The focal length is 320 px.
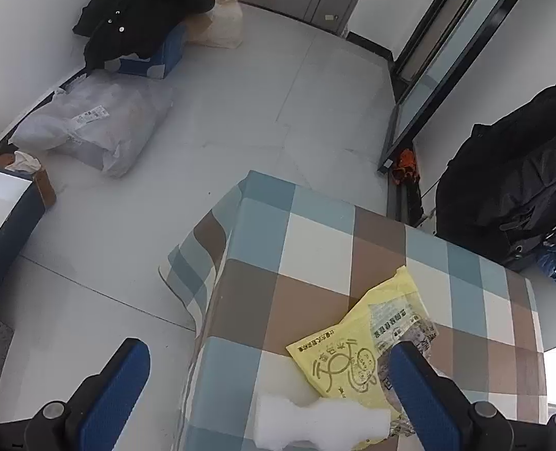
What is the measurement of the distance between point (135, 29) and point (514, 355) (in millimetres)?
1043

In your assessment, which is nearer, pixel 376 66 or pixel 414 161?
pixel 414 161

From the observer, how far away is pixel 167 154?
848mm

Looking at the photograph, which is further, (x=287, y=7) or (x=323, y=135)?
(x=287, y=7)

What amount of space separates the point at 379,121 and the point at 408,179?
0.45 m

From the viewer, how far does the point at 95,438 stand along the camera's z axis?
57 millimetres

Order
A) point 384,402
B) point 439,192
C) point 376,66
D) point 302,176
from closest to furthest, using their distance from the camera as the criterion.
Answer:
point 384,402, point 439,192, point 302,176, point 376,66

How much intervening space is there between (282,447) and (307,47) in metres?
1.90

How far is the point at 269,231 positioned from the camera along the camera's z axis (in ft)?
0.88

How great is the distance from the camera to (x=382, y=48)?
1.98 meters

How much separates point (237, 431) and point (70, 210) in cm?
70.8

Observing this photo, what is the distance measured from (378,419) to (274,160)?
0.87 m

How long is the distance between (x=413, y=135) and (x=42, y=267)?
110.3 centimetres

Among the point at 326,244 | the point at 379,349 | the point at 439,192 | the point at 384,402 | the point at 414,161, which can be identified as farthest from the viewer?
the point at 414,161

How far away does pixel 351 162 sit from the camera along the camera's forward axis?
43.11 inches

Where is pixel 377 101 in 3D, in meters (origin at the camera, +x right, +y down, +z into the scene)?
(0.506, -0.646, 1.485)

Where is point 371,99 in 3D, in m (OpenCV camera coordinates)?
(0.474, -0.652, 1.479)

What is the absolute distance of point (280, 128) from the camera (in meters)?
1.07

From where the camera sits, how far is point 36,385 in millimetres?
430

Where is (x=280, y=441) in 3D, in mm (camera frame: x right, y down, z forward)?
(3, 127, 156)

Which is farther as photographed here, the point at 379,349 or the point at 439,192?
the point at 439,192

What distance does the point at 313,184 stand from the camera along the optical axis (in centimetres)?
96.6

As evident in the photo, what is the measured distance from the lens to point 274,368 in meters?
0.20
